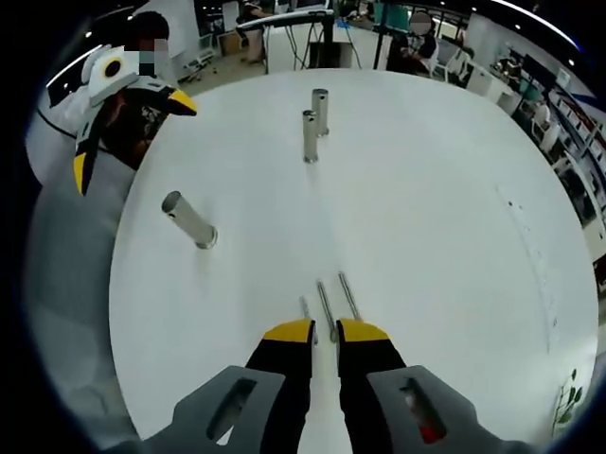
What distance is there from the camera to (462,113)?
0.330 metres

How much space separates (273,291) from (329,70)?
20.67 inches

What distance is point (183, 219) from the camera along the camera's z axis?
0.132m

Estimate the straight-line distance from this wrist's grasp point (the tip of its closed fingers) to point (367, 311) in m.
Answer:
0.044

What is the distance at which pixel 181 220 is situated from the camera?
131 millimetres

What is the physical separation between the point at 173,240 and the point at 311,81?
1.323 ft

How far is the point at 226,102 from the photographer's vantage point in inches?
12.52

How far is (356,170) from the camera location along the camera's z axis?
0.218 meters

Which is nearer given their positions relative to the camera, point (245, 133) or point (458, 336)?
point (458, 336)

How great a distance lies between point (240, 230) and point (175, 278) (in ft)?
0.277

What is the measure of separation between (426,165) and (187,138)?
0.373 meters

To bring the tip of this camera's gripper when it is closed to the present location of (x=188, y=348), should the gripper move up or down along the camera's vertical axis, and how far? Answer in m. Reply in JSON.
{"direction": "down", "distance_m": 0.041}

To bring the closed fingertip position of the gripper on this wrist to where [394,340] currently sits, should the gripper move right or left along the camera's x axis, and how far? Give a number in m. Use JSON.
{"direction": "right", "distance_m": 0.059}

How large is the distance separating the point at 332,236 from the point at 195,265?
0.133 m

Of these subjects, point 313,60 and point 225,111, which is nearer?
point 225,111

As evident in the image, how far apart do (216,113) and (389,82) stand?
40.0 cm

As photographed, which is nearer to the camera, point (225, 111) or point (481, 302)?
point (481, 302)

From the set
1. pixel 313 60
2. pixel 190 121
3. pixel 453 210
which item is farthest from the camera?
pixel 313 60

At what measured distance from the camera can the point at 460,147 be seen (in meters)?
0.255

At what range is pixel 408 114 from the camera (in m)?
0.289

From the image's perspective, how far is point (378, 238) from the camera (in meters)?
0.179

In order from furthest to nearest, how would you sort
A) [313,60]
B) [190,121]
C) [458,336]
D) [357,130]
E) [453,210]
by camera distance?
1. [313,60]
2. [190,121]
3. [357,130]
4. [453,210]
5. [458,336]

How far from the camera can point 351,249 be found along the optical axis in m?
0.174

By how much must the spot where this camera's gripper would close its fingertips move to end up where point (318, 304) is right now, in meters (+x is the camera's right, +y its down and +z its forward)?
(-0.001, -0.005, 0.027)

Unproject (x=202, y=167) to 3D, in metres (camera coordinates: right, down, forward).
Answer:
(-0.149, -0.085, 0.227)

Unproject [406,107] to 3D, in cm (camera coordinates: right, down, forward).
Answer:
(17.5, -24.0, 30.4)

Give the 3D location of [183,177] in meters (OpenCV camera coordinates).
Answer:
(-0.177, -0.074, 0.221)
